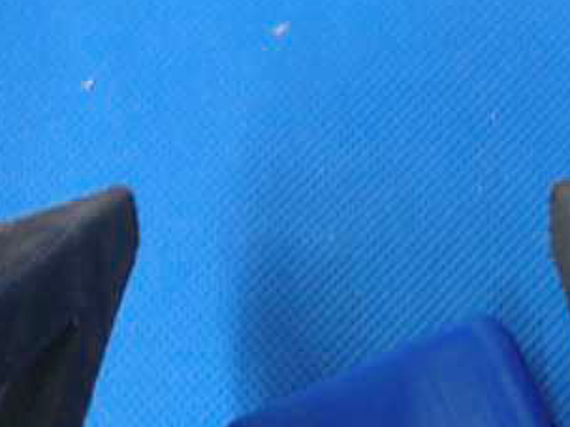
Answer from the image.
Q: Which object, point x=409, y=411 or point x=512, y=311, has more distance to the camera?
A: Point x=512, y=311 is the farther one.
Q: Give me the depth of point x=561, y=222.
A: I'd estimate 144 mm.
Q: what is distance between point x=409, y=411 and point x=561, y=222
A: ~35 mm
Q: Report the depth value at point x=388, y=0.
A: I'd say 213 mm.
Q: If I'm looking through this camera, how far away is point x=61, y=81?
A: 214 mm from the camera.
